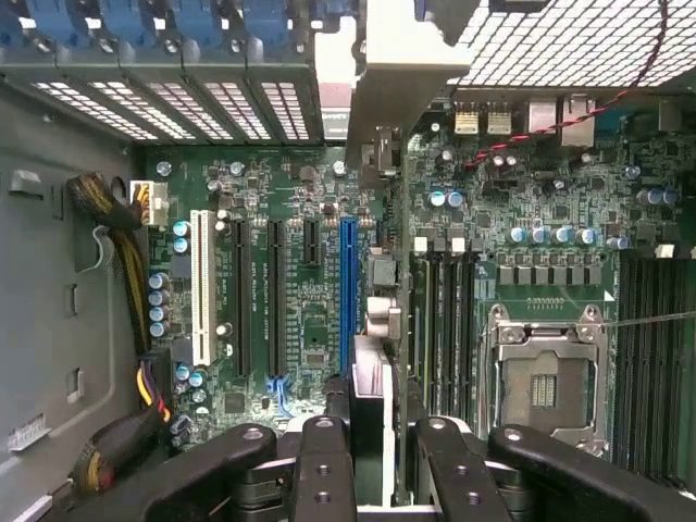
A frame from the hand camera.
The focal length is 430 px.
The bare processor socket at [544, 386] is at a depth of 9.7 inches.
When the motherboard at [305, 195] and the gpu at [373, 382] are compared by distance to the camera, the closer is the gpu.
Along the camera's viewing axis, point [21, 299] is 6.2 inches out.
